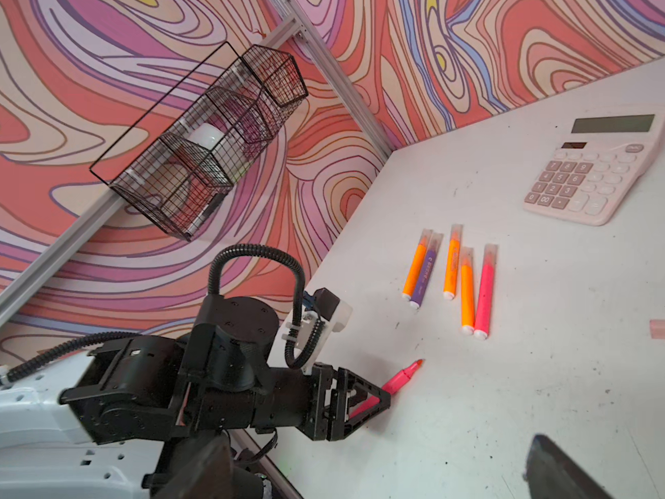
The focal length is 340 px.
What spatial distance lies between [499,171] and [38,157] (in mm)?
748

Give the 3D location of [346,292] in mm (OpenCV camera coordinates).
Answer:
(30, 77, 649)

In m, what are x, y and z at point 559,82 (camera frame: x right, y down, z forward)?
(0.418, -0.287, 0.588)

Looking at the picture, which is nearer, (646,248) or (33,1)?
(646,248)

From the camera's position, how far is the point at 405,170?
80.5cm

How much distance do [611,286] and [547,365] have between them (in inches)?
3.86

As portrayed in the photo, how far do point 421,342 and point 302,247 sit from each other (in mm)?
472

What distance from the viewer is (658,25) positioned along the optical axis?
45.5 cm

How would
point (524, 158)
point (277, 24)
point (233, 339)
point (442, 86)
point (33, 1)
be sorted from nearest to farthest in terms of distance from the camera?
point (233, 339) < point (524, 158) < point (33, 1) < point (442, 86) < point (277, 24)

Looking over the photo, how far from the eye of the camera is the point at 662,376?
0.776 feet

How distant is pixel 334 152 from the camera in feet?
2.957

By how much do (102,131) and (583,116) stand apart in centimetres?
76.7

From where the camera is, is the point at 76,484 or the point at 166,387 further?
the point at 76,484

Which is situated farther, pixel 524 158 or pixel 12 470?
pixel 524 158

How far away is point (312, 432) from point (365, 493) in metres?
0.098

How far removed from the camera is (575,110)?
50.7 centimetres

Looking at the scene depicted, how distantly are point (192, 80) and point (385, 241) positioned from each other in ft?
1.602

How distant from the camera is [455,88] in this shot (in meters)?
0.729

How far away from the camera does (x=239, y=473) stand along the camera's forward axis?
43.8 cm

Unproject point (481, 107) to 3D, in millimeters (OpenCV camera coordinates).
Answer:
(327, -290, 721)

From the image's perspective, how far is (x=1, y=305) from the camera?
568 mm

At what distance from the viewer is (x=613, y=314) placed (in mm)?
288

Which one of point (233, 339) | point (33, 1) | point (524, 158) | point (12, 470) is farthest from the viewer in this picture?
point (33, 1)
